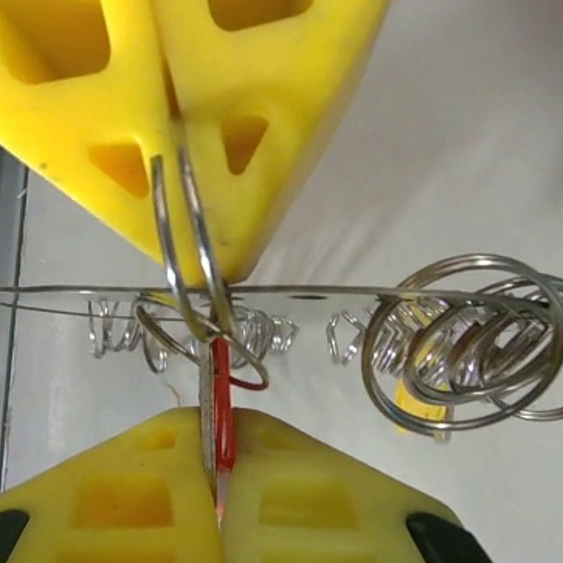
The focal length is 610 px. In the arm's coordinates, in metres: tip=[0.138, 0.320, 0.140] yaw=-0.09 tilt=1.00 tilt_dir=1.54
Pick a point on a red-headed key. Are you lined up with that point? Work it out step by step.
Red-headed key: at (219, 416)
Spot straight below the gripper: (245, 517)
Gap right in the picture ≈ 0.002 m
Gap up in the picture ≈ -0.001 m
Picture right, in the arm's axes = (cos(yaw), sin(yaw)) = (cos(-0.09), sin(-0.09)) = (0.996, -0.090)
Picture up, in the arm's axes = (-sin(yaw), cos(yaw)) = (0.090, 0.996)
Move = gap right × picture right + gap up × picture up = 0.002 × (0.996, -0.090) + (-0.001) × (0.090, 0.996) = (0.002, -0.001) m
Goal = tip + move = (0.138, 0.320) + (0.002, -0.001) = (0.140, 0.319) m
Length of the move = √(0.002² + (-0.001)²) = 0.002 m
Lined up (within 0.02 m)? 0.002 < 0.02, so yes
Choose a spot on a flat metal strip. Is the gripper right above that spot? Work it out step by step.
Flat metal strip: at (27, 290)
Spot straight below the gripper: (245, 517)
Gap right in the picture ≈ -0.090 m
Gap up in the picture ≈ 0.086 m
Picture right, in the arm's axes = (cos(yaw), sin(yaw)) = (cos(-0.09), sin(-0.09)) = (0.996, -0.090)
Picture up, in the arm's axes = (-sin(yaw), cos(yaw)) = (0.090, 0.996)
Move = gap right × picture right + gap up × picture up = -0.090 × (0.996, -0.090) + 0.086 × (0.090, 0.996) = (-0.082, 0.094) m
Goal = tip + move = (0.138, 0.320) + (-0.082, 0.094) = (0.056, 0.414) m
Length of the move = √((-0.082)² + 0.094²) = 0.125 m
Lined up (within 0.02 m)? 0.125 ≥ 0.02, so no
